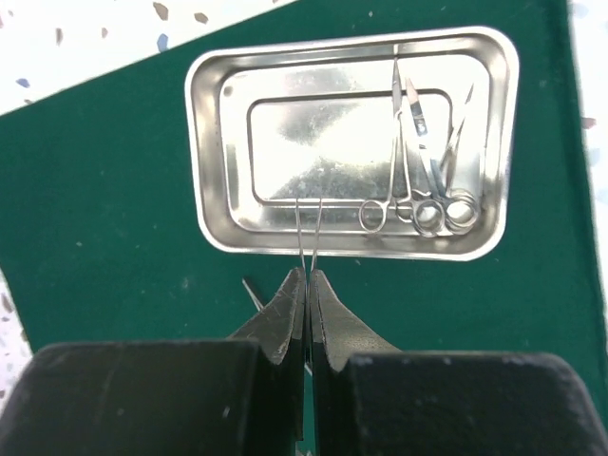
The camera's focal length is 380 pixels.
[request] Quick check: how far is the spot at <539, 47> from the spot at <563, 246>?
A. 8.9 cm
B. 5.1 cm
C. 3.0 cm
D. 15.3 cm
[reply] D
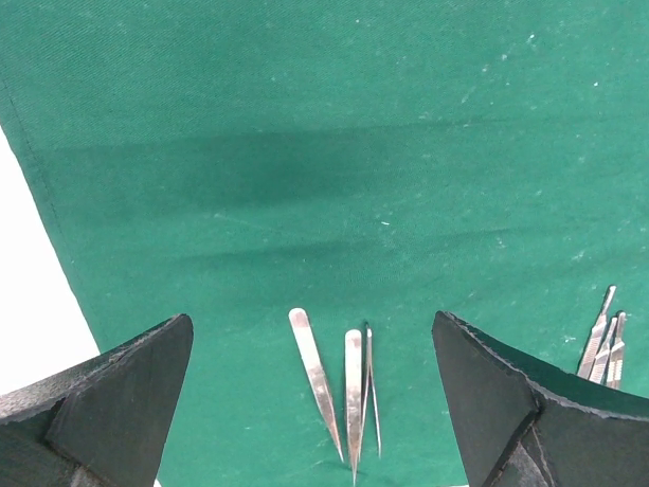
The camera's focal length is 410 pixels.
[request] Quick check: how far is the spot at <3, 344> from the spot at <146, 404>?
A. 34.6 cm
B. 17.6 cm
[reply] B
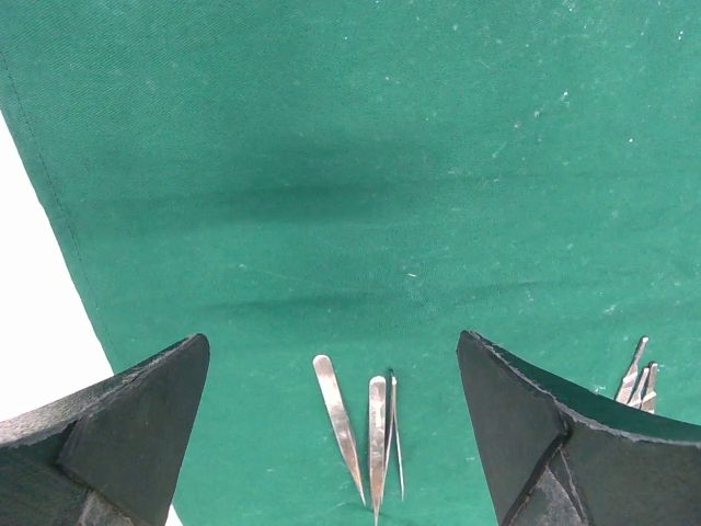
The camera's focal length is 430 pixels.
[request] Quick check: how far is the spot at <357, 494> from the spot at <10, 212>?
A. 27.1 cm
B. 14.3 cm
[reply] A
